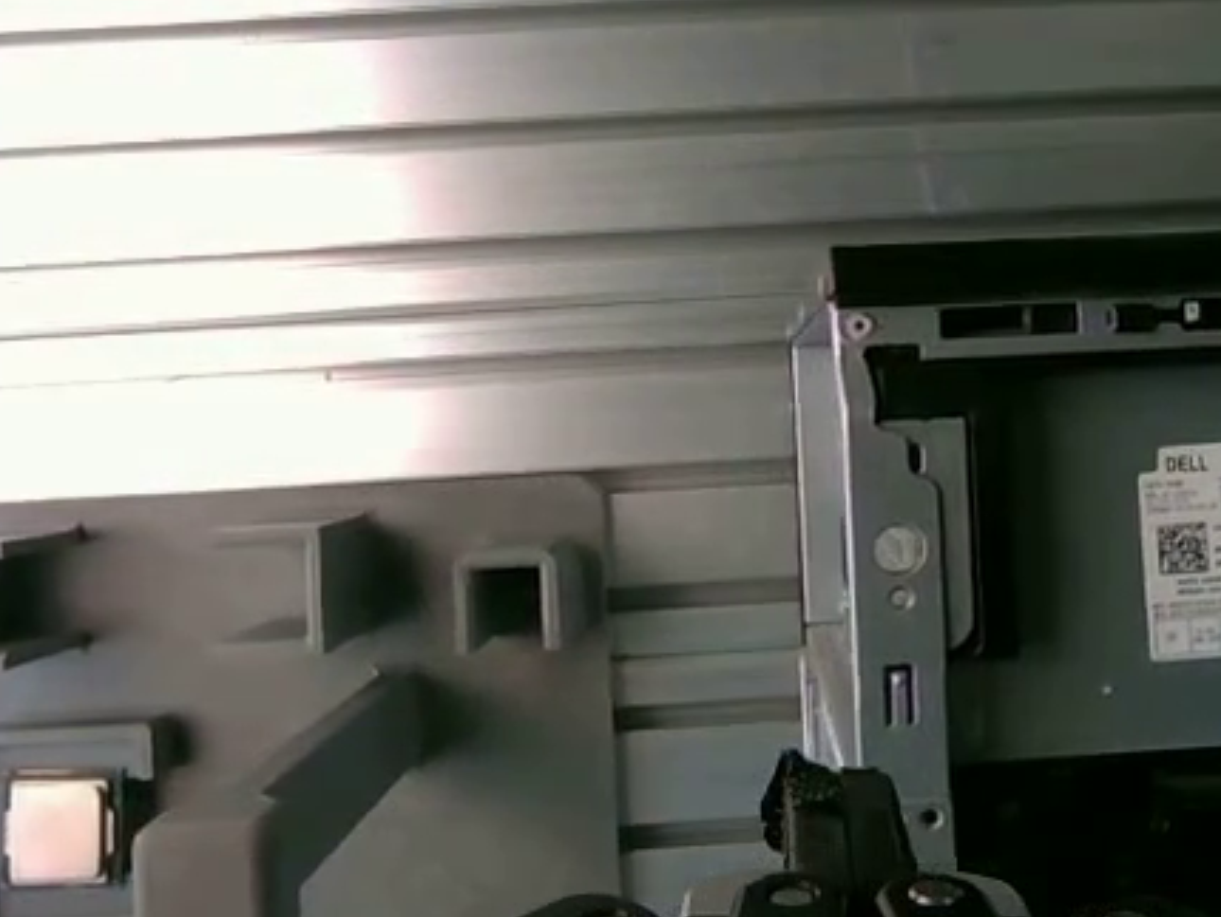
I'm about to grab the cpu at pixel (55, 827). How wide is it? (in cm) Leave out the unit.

3.4

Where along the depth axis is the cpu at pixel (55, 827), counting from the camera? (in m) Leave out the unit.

0.350

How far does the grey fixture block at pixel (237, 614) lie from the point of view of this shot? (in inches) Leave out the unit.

14.5

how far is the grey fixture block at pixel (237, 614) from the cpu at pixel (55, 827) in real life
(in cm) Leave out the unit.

8.3

